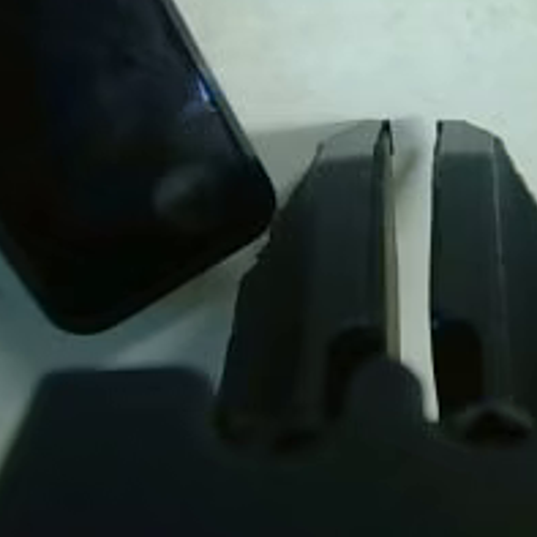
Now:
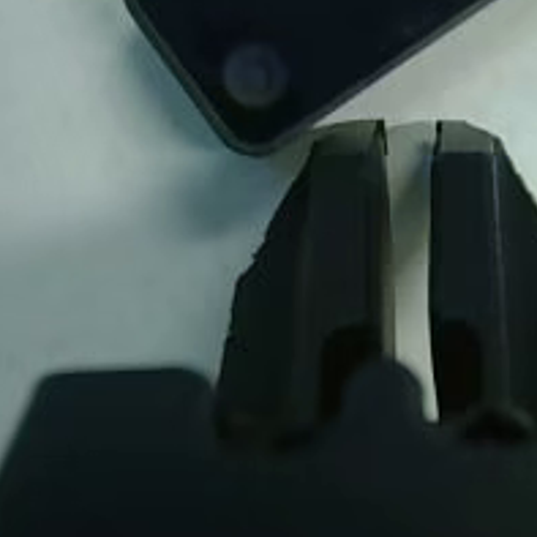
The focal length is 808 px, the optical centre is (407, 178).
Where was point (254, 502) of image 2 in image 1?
on the gripper
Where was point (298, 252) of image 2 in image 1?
on the gripper
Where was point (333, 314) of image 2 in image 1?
on the gripper
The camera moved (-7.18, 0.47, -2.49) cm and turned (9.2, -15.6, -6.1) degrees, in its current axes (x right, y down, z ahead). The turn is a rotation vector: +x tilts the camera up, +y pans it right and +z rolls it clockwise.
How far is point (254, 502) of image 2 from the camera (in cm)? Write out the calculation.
Same point in image 1: it moves with the camera, so can't triangulate
Depth ≈ 5.3 cm
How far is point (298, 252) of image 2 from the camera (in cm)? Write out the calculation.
Same point in image 1: it moves with the camera, so can't triangulate
Depth ≈ 8.5 cm
